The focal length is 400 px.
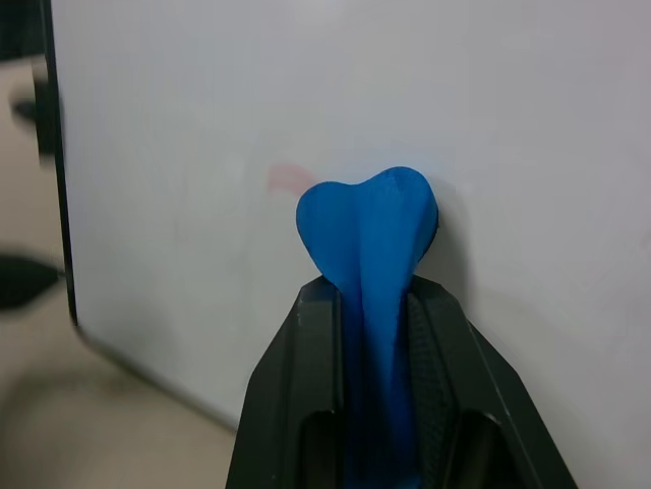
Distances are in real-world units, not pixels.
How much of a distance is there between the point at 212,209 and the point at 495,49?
9.2 cm

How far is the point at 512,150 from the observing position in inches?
3.39

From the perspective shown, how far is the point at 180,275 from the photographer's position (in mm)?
151

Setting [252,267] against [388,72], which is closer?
[388,72]

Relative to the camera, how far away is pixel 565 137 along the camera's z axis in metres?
0.081

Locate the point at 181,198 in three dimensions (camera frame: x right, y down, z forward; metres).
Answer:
(-0.048, -0.016, 0.137)

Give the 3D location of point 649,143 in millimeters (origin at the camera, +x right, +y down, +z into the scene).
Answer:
(62, -19, 75)

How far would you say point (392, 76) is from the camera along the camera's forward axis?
0.093 meters

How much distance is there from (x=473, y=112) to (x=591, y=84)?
22mm

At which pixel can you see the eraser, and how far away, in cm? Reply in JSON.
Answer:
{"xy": [372, 235], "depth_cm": 8.8}

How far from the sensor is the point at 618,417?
93 mm

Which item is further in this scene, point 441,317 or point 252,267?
point 252,267

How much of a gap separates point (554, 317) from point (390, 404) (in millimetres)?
46

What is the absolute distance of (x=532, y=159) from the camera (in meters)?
0.085

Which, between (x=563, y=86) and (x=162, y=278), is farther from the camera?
(x=162, y=278)

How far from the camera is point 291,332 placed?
0.074m

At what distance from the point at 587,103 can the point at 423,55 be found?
1.36 inches

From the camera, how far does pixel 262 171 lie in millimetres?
119
